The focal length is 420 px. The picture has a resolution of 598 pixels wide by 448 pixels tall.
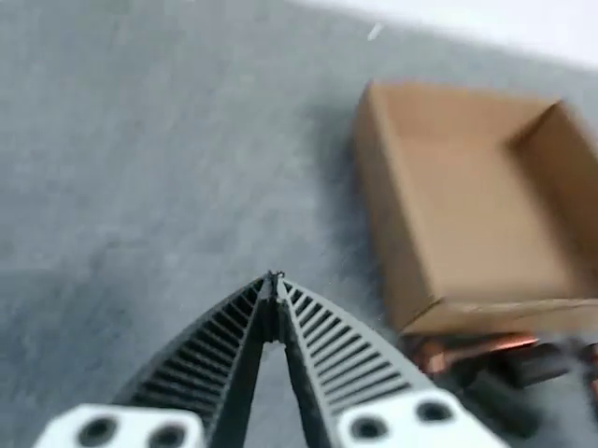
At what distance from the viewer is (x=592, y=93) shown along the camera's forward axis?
1.347 feet

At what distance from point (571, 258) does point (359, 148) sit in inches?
6.15

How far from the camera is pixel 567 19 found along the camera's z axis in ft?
1.327

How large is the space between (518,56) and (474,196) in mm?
223

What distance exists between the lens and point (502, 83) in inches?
15.42

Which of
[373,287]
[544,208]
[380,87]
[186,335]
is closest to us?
[186,335]

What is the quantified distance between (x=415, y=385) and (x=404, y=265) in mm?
135

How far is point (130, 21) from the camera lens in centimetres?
35.0

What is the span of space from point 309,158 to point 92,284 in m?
0.156

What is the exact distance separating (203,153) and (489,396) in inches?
8.44

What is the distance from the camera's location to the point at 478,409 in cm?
20.8

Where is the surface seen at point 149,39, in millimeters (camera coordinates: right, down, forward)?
(-120, -147, 340)

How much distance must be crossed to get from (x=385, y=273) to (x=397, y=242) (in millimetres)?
24

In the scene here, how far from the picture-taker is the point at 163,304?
8.38 inches

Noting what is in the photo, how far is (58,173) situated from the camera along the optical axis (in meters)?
0.249

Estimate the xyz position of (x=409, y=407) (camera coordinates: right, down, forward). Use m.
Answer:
(0.020, 0.033, 0.076)

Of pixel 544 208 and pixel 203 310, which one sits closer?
pixel 203 310

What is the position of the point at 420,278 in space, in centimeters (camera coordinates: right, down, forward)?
(5.7, 2.6, 19.8)

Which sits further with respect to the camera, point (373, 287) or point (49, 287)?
point (373, 287)

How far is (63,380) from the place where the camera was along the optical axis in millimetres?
185

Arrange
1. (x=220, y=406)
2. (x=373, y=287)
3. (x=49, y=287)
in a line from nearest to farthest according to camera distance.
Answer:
(x=220, y=406) < (x=49, y=287) < (x=373, y=287)

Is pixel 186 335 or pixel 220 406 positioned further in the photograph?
pixel 186 335

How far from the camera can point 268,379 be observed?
20.1cm
